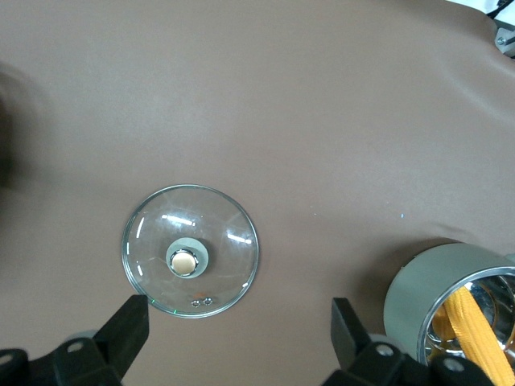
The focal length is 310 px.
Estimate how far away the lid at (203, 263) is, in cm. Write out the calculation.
Real span ~ 24.4 cm
Edges: (142, 202), (239, 299)
Span in the image = sqrt((239 - 142)**2 + (299 - 202)**2) = 137 px
Depth = focal length * real span / span in the image = 310 * 24.4 / 137 = 55.2 cm
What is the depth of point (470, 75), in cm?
52.7
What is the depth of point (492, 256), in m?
0.473
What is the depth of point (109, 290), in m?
0.560
